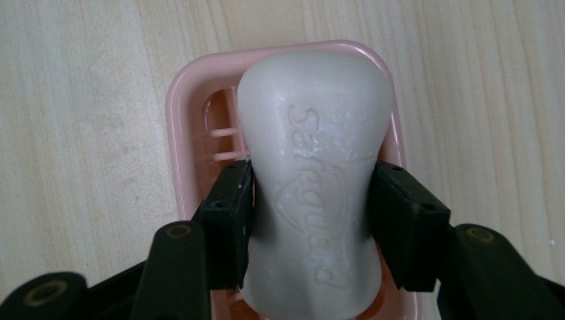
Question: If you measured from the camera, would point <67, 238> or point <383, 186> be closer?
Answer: Between point <67, 238> and point <383, 186>, the one closer to the camera is point <383, 186>.

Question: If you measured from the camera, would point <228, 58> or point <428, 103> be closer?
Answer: Between point <228, 58> and point <428, 103>, the one closer to the camera is point <228, 58>.

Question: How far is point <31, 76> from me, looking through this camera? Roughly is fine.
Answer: Point <31, 76> appears at a camera distance of 0.13 m.

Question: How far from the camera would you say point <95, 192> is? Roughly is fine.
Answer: Point <95, 192> is at a depth of 0.13 m.

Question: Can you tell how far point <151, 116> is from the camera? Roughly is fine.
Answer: The camera sees point <151, 116> at a depth of 0.13 m.

